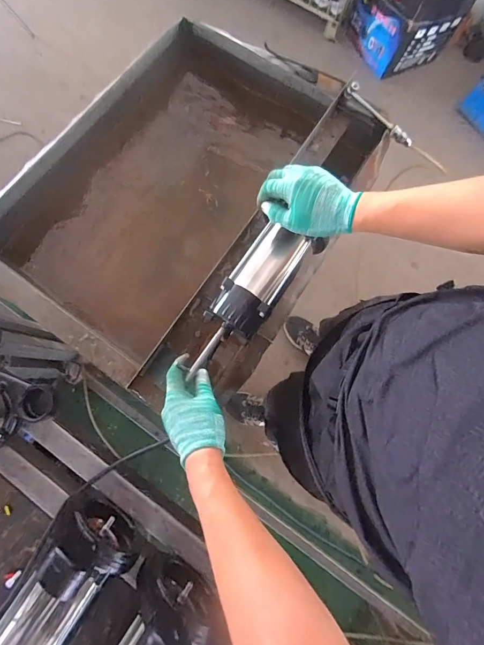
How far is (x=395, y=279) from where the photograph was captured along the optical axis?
140.3cm

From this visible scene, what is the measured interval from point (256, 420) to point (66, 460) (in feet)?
2.650

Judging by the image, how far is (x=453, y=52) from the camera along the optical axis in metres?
1.612

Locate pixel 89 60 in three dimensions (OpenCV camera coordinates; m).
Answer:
(-0.721, -1.238, 1.443)

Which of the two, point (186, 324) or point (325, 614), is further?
point (186, 324)

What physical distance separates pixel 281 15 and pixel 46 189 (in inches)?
66.44

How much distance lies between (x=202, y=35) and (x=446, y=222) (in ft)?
2.324

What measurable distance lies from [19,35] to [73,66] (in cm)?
33.6

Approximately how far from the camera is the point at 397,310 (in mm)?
446

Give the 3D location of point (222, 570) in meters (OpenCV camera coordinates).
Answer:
(-0.023, 0.250, 0.391)

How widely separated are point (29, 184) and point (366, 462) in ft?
2.372

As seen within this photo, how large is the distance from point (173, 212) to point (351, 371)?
1.897 ft

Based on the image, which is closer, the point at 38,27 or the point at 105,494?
the point at 105,494

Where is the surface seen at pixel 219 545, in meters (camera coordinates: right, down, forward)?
(-0.026, 0.232, 0.399)

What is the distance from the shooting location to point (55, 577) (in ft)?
1.287

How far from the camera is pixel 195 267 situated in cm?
80.7

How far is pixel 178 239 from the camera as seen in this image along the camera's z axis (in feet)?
2.630

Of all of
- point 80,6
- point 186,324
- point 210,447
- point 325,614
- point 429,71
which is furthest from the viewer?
point 429,71

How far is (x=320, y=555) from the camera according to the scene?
1.128 metres

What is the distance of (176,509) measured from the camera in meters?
0.587

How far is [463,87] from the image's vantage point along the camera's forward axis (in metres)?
1.586

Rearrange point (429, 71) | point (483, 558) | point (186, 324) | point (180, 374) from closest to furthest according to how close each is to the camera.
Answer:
point (483, 558) < point (180, 374) < point (186, 324) < point (429, 71)
